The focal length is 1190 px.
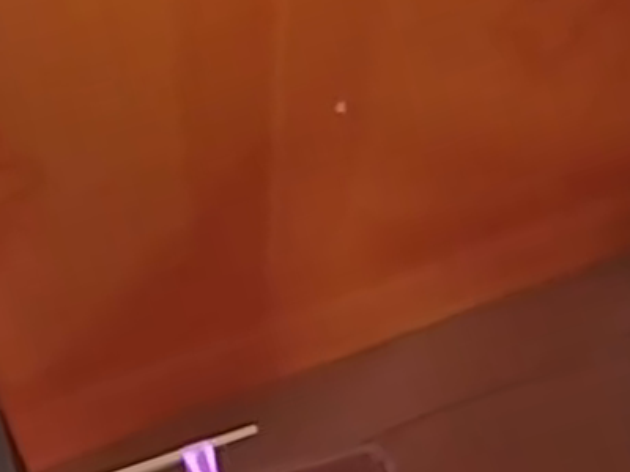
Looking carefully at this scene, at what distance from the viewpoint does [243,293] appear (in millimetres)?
1008

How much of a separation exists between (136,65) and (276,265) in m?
0.31

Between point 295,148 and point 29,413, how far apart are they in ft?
0.99

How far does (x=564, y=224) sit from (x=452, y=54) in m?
0.49

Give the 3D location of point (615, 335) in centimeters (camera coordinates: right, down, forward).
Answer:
(34.1, 11.4, 135.8)

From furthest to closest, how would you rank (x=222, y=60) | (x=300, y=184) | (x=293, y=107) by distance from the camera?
(x=300, y=184), (x=293, y=107), (x=222, y=60)

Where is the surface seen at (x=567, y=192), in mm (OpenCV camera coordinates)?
(279, -48, 1318)

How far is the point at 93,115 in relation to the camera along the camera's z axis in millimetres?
760

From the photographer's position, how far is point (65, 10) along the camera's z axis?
0.67 m

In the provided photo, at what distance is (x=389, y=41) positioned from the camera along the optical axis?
0.83 metres

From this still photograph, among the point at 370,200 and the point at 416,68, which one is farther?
the point at 370,200

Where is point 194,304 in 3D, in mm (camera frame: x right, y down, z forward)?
(-100, 57, 984)

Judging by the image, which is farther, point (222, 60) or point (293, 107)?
point (293, 107)

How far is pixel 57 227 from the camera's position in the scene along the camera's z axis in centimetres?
83.6

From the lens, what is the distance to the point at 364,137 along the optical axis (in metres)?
0.92

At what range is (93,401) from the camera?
979 mm

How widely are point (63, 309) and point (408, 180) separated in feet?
1.02

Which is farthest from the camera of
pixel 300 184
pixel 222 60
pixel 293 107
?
pixel 300 184

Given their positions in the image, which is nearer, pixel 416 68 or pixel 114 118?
pixel 114 118

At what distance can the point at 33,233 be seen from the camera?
0.83 metres

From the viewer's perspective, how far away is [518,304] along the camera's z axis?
137.9cm

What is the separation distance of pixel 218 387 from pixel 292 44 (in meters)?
0.38

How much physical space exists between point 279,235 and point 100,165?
0.22m
